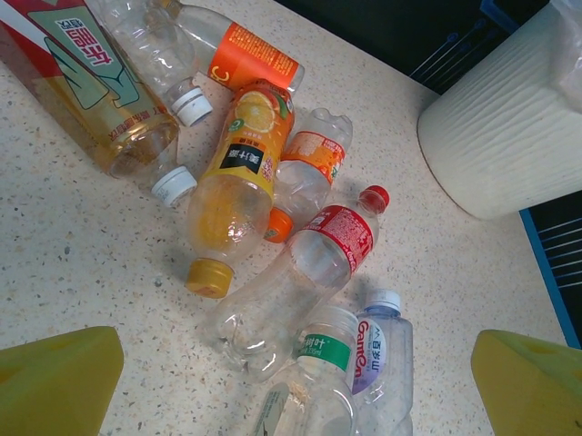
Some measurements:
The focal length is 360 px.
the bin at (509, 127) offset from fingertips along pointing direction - 37 centimetres
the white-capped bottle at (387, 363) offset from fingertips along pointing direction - 13 centimetres
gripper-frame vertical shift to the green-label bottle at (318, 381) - down: 15 centimetres
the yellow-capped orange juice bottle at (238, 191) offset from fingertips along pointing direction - 17 centimetres
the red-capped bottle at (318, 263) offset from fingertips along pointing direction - 16 centimetres
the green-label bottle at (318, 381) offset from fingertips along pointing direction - 11 centimetres
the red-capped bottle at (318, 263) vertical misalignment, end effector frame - down: 9 centimetres
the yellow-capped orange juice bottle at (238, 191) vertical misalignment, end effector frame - down: 3 centimetres
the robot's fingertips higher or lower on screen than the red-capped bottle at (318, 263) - lower
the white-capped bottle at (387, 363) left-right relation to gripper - right
